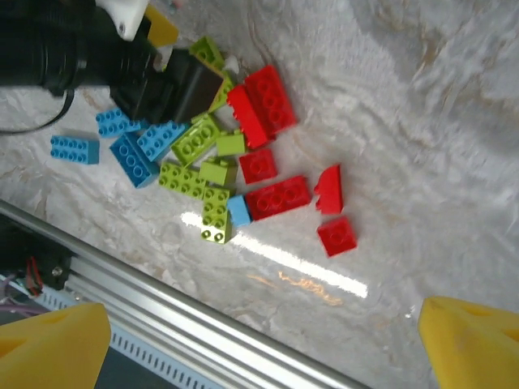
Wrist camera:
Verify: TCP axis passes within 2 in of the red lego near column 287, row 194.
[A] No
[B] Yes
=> A
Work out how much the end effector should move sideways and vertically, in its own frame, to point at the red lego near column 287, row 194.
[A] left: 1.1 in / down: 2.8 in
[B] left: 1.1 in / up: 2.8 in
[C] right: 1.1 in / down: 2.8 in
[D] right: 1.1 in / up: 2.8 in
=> C
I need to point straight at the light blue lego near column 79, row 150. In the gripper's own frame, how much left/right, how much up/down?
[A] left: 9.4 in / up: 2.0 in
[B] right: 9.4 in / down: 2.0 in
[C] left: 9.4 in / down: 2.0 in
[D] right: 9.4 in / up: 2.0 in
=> C
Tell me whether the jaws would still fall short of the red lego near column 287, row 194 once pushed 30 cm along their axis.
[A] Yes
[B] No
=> B
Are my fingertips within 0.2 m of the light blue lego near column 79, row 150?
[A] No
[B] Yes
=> A
